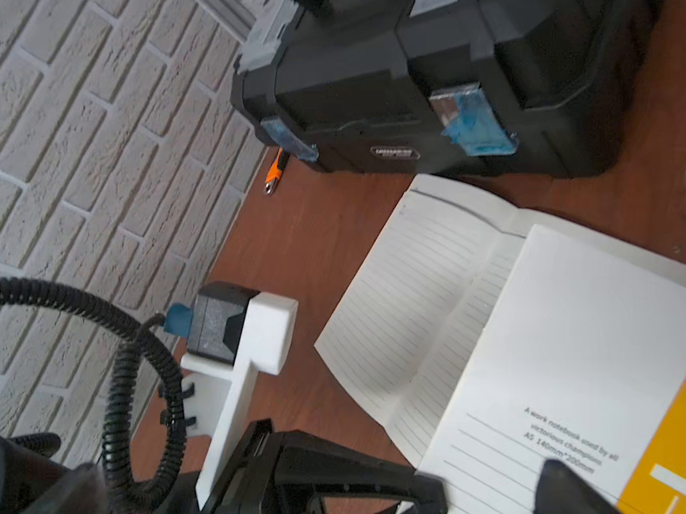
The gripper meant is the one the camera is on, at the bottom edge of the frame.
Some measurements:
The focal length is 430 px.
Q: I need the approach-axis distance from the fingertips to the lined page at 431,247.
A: 32.5 cm
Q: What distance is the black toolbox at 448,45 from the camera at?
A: 29.8 cm
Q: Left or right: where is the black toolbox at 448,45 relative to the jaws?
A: Right
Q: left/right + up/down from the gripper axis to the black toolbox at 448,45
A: 8.4 cm right, then 6.8 cm up
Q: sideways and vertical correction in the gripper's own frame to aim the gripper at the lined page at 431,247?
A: 10.5 cm right, then 11.1 cm down
